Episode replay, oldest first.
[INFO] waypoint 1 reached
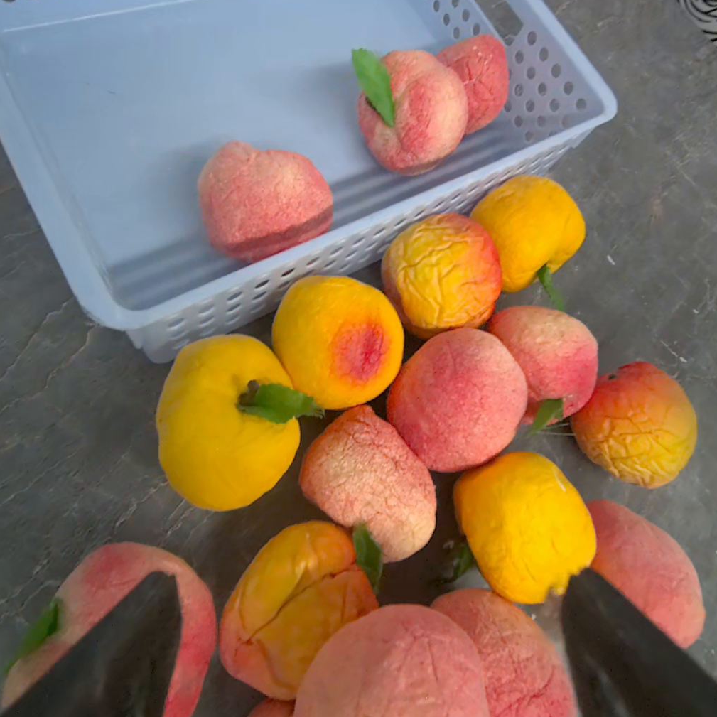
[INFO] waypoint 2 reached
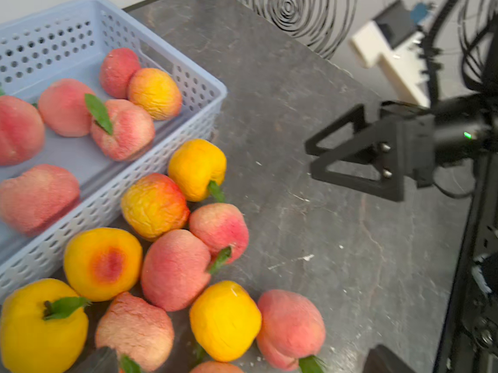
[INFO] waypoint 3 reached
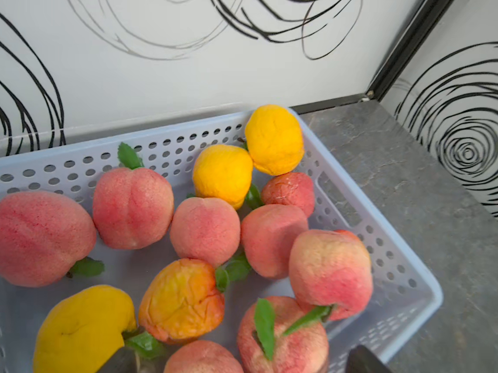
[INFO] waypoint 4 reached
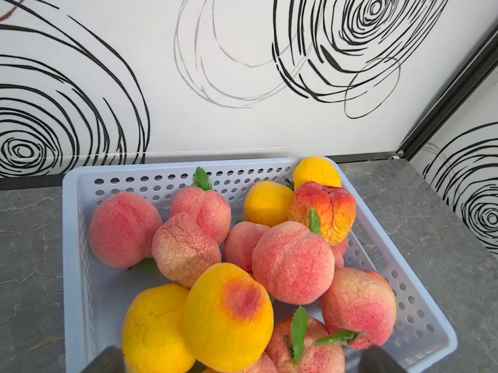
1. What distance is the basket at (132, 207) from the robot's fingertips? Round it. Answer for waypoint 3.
0.18 m.
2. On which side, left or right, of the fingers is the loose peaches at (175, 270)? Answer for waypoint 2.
Left.
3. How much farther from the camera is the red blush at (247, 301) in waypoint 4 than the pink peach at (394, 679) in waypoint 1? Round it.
0.06 m.
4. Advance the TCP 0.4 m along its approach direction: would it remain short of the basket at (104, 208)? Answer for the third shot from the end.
Nope.
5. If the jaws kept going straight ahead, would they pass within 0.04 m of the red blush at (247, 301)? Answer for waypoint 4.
Nope.
